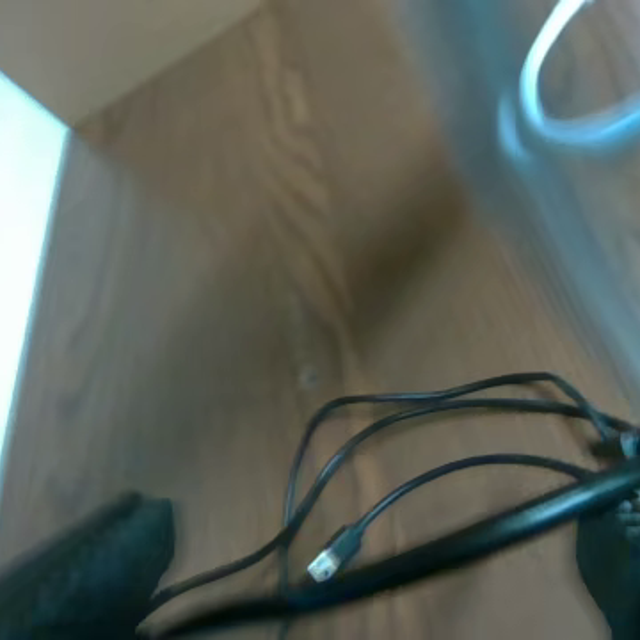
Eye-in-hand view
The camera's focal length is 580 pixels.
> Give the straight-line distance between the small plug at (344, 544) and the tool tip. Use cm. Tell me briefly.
Around 24.8 cm, I'd say.
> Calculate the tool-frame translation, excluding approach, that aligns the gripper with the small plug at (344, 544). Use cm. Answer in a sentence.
Move the gripper 1.9 cm left and 18.4 cm down.
